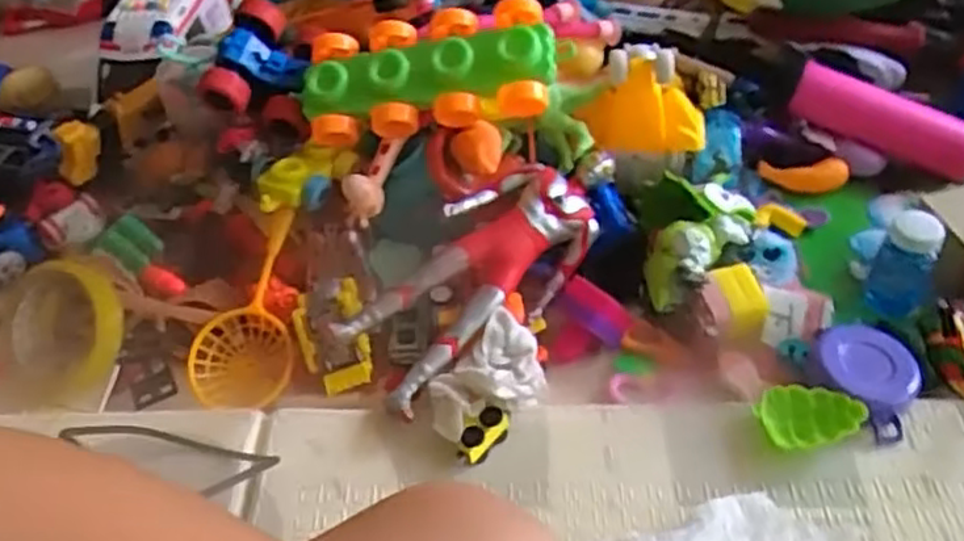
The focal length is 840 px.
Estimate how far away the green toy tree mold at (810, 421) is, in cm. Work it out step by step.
Opposite edges: (754, 415), (867, 407)
Actual size: about 7.2 cm
Apparent size = sqrt((867 - 754)^2 + (415 - 407)^2) = 113 px
Depth = focal length * actual size / apparent size = 840 * 7.2 / 113 = 53.5 cm
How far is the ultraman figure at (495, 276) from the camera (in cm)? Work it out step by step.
Opposite edges: (343, 341), (555, 168)
Actual size: about 19.7 cm
Apparent size = sqrt((555 - 343)^2 + (341 - 168)^2) = 274 px
Depth = focal length * actual size / apparent size = 840 * 19.7 / 274 = 60.4 cm
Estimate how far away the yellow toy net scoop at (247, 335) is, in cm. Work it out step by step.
Opposite edges: (272, 216), (272, 402)
Actual size: about 13.9 cm
Apparent size = 402 - 216 = 186 px
Depth = focal length * actual size / apparent size = 840 * 13.9 / 186 = 62.8 cm
